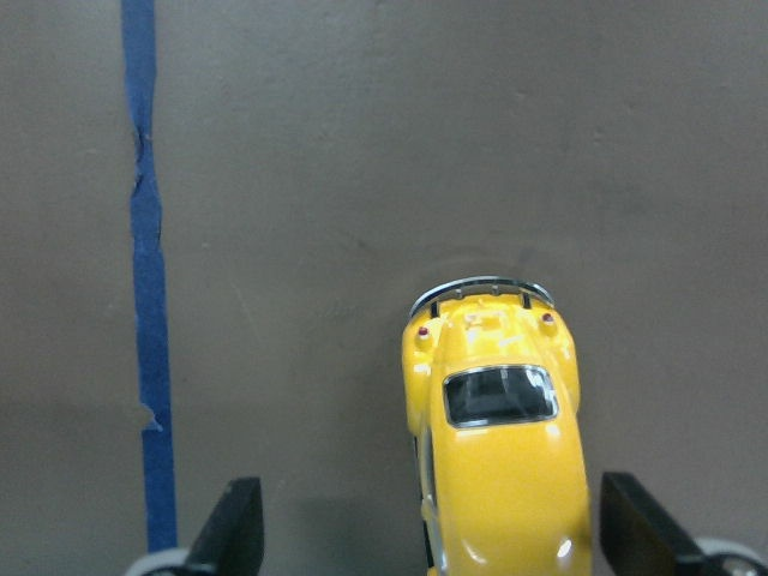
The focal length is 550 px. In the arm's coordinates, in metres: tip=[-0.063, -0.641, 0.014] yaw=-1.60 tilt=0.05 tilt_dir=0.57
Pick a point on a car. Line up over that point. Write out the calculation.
Car: at (489, 353)
Going straight down, the gripper lands at: (428, 492)
Gap right in the picture ≈ 0.016 m
Gap up in the picture ≈ 0.043 m
Picture right, in the arm's axes = (cos(yaw), sin(yaw)) = (cos(-1.60), sin(-1.60)) = (-0.029, -1.000)
Picture up, in the arm's axes = (-sin(yaw), cos(yaw)) = (1.000, -0.029)
Move = gap right × picture right + gap up × picture up = 0.016 × (-0.029, -1.000) + 0.043 × (1.000, -0.029) = (0.043, -0.017) m
Goal = tip + move = (-0.063, -0.641) + (0.043, -0.017) = (-0.020, -0.658) m
Distance to move = √(0.043² + (-0.017)²) = 0.046 m
Lined up already (within 0.02 m)? 0.046 ≥ 0.02, so no
